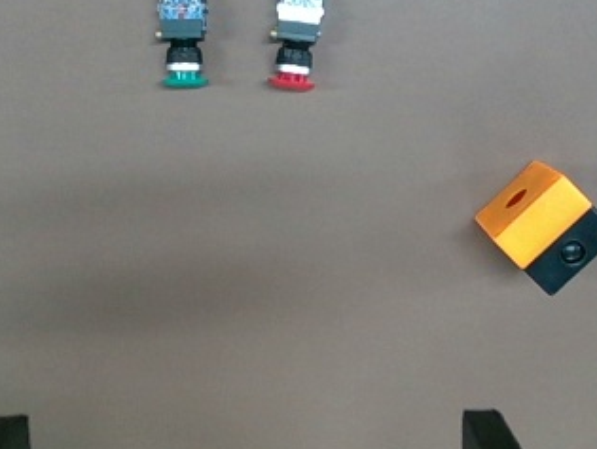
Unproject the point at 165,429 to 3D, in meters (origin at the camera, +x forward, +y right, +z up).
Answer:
(0.688, -0.121, -0.186)

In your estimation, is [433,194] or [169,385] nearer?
[433,194]

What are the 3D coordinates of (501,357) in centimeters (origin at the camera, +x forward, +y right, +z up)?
(66.0, 17.9, -11.6)

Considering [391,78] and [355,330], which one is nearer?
[391,78]

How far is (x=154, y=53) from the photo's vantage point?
60.2 centimetres

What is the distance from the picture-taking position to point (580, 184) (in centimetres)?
61.8

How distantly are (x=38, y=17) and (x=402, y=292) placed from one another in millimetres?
388

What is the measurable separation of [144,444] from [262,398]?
11.9 centimetres

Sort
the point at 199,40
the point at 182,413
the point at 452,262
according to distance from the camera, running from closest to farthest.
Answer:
the point at 199,40
the point at 452,262
the point at 182,413

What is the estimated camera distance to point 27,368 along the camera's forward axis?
67.7cm

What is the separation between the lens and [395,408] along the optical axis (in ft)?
2.215

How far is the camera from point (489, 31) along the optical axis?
0.589 metres

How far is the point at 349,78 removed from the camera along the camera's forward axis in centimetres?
60.2

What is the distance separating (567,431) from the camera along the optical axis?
0.676 meters

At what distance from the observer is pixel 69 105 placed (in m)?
0.615

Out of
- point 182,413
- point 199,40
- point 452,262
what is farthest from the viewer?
point 182,413

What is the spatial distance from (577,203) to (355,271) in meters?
0.195

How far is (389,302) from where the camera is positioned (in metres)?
0.650

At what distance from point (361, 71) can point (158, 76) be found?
170 millimetres

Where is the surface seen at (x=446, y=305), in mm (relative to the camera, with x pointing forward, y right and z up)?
(649, 129, -70)

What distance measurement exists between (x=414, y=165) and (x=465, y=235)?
0.249 ft

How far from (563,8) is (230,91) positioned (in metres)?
0.282
